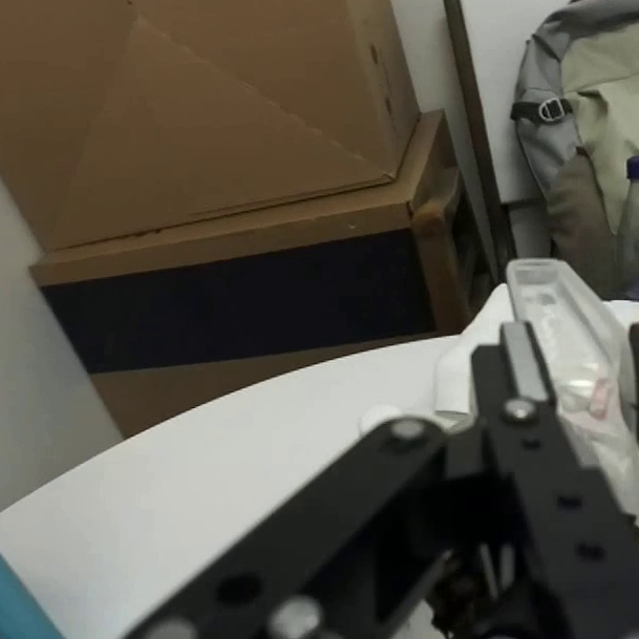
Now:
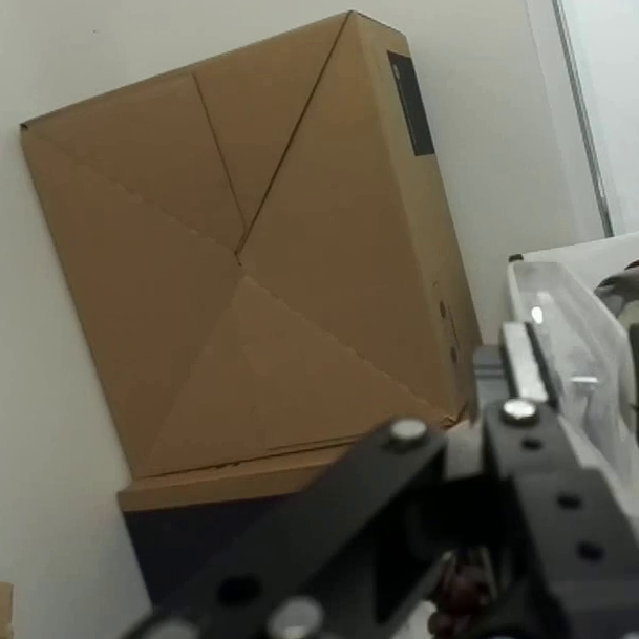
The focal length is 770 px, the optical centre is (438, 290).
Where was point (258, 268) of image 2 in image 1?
[151, 8]
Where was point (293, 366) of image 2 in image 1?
[206, 124]
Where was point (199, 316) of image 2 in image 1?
[88, 69]
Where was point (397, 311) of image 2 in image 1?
[320, 57]
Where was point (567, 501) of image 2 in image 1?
on the gripper
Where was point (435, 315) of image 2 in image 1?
[364, 61]
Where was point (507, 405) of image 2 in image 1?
on the gripper
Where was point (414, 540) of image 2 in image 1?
on the gripper
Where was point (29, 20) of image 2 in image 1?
out of view
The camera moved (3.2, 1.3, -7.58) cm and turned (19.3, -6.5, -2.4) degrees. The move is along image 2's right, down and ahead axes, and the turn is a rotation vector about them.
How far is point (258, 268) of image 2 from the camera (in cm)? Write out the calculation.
In image 1: (151, 8)
Lens distortion: small
With the camera's turn undone = (151, 8) rotated by (-19.3, 6.5, 2.4) degrees = (267, 275)
Shift in x = 267 - 258 = 9 px, too small to triangulate
Depth: about 122.4 cm
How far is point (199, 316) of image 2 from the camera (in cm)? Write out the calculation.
In image 1: (88, 69)
Lens distortion: small
With the camera's turn undone = (88, 69) rotated by (-19.3, 6.5, 2.4) degrees = (204, 326)
Shift in y = 326 - 316 = 10 px
Pixels from centre = 326 - 290 = 36 px
Depth = (focal length * move down - pixels from centre * move ahead) / shift = (770 * 1.3 - 36 * (-7.58)) / 10 = (1001 - (-272.88)) / 10 = 1273.88 / 10 = 127.4 cm
